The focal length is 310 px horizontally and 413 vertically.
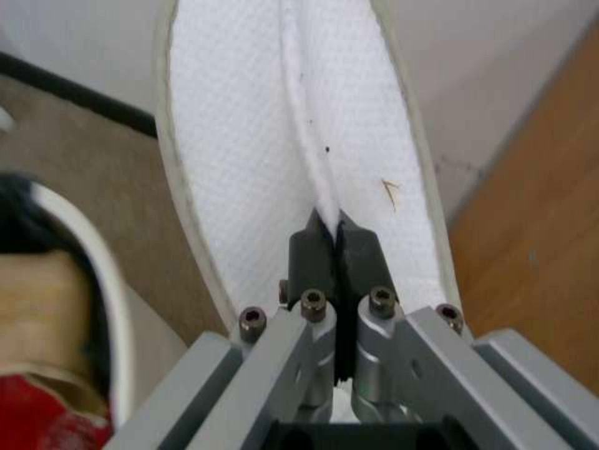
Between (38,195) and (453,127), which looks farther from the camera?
(453,127)

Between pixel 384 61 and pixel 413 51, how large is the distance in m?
0.322

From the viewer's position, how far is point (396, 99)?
0.142 meters

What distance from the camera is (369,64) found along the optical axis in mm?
140

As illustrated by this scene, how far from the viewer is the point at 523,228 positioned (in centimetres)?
37.3

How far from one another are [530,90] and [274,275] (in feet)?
1.425

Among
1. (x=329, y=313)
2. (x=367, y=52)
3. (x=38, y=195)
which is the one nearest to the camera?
(x=329, y=313)

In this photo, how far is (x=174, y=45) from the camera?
0.434 feet

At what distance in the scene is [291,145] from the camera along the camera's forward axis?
0.137 m

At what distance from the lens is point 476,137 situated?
468mm

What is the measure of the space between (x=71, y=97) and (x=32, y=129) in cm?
9.7

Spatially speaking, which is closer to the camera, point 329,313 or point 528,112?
point 329,313

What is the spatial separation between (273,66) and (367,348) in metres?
0.097

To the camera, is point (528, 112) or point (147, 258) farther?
point (147, 258)

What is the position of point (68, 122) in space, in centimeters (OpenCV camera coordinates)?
(-54.5, -18.4, 71.0)

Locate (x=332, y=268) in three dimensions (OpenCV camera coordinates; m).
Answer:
(0.011, 0.011, 0.108)

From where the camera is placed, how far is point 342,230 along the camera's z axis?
0.396 ft

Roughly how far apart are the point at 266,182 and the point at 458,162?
0.467 m

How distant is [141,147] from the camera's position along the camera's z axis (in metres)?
0.703

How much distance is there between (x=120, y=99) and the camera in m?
0.670

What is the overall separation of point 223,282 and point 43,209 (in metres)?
0.176

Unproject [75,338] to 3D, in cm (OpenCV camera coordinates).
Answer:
(-17.1, 6.3, 22.9)

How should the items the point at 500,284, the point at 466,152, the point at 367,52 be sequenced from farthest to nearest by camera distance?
the point at 466,152, the point at 500,284, the point at 367,52
